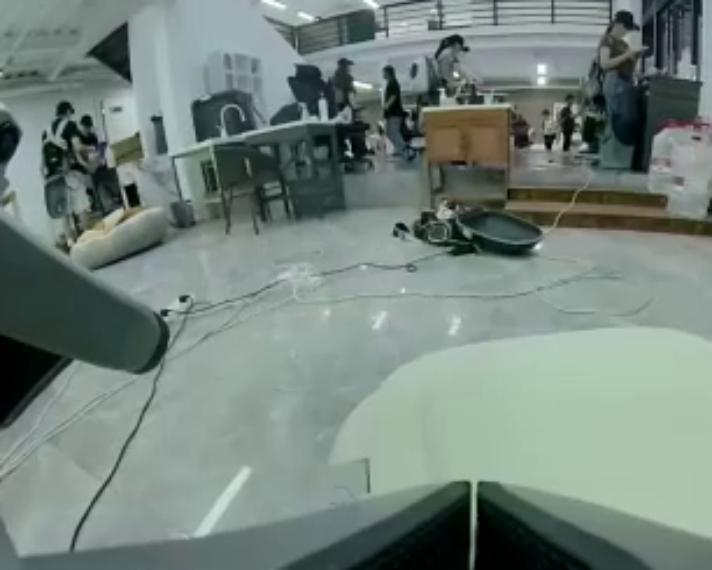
Q1. The spot at pixel (422, 70): less than 850 cm from camera? True or false?
A1. True.

Q2. is the spot at pixel (245, 394) closer than 120 cm to the camera
True or false?
A2. True.

Q3. The spot at pixel (575, 229) vs the spot at pixel (643, 171): is the first one farther from the camera? True or false?
A3. False.

Q4. What distance is the spot at pixel (301, 494) from the camera at, in centimeters? Number only.
A4. 60

